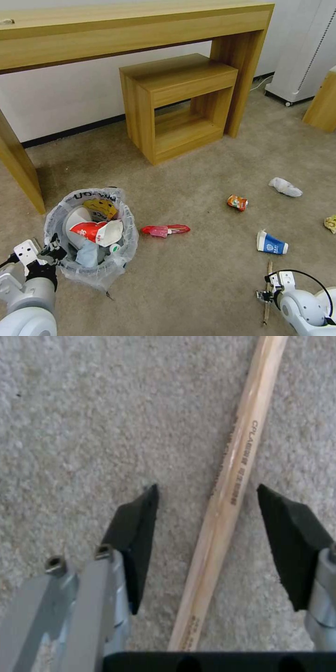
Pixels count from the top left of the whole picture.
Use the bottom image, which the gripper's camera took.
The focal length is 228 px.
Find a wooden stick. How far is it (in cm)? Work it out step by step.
Location: (233, 476)
Edge pixels: (213, 488), (243, 497)
Apparent span = sqrt((243 - 213)^2 + (497 - 488)^2) = 31 px
Real span ≈ 1.7 cm
Distance from the camera = focal length * real span / apparent span = 228 * 1.7 / 31 = 12.5 cm
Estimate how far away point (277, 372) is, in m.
0.135
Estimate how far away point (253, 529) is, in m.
0.139
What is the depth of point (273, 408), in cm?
13.9
